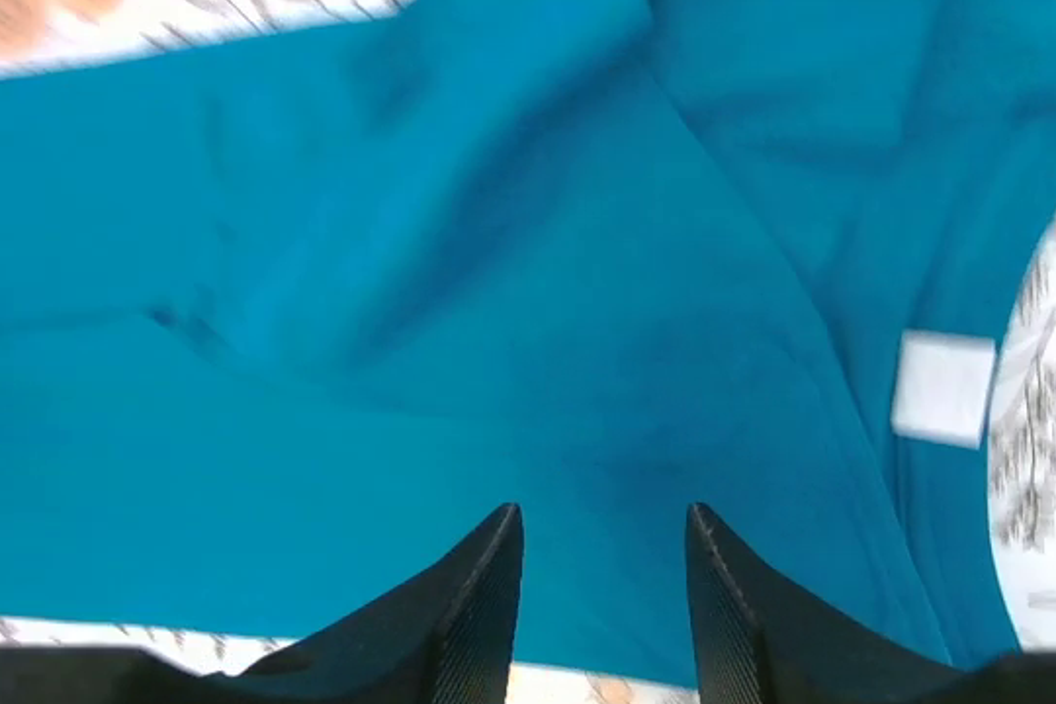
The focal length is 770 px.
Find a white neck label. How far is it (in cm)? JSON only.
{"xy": [945, 378], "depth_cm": 20.3}
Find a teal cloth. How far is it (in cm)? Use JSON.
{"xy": [579, 237], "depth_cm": 22.4}
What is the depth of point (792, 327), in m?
0.21
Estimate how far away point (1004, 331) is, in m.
0.20
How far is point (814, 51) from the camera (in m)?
0.20
